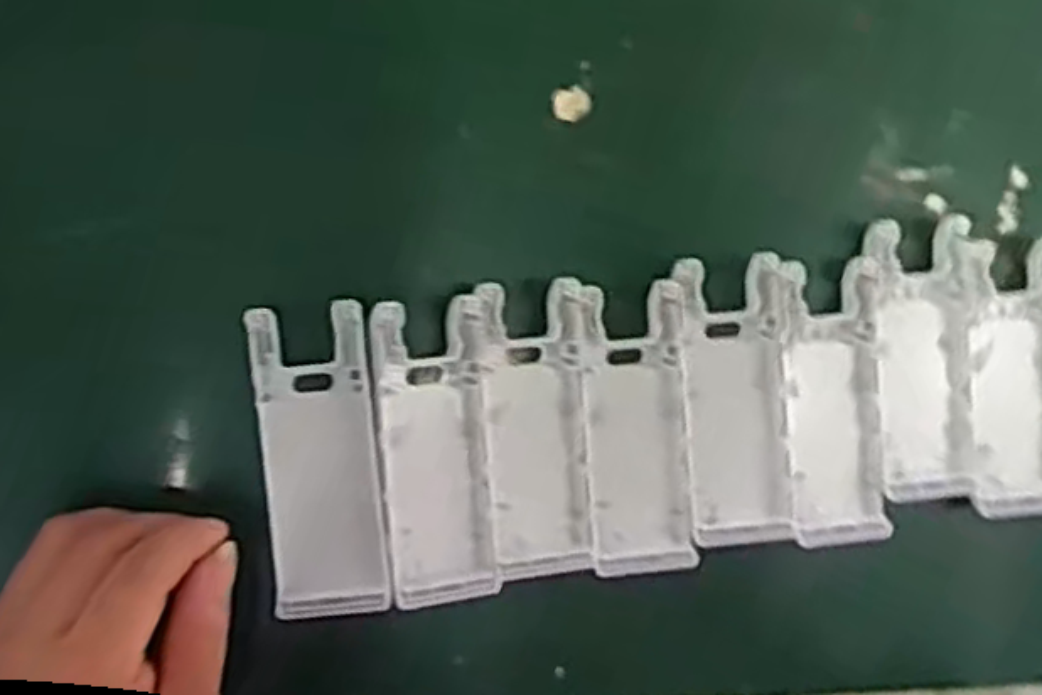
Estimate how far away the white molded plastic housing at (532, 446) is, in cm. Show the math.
Edges: (555, 279), (566, 573)
Real size ≈ 10.6 cm
Size in pixels = √((566 - 555)² + (573 - 279)²) = 294 px
Focal length ≈ 1110 px
Depth = focal length · real size / size in pixels = 1110 · 10.6 / 294 = 40.0 cm
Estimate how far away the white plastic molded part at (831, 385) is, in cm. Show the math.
Edges: (848, 264), (862, 543)
Real size ≈ 10.5 cm
Size in pixels = √((862 - 848)² + (543 - 264)²) = 279 px
Depth = focal length · real size / size in pixels = 1110 · 10.5 / 279 = 41.8 cm
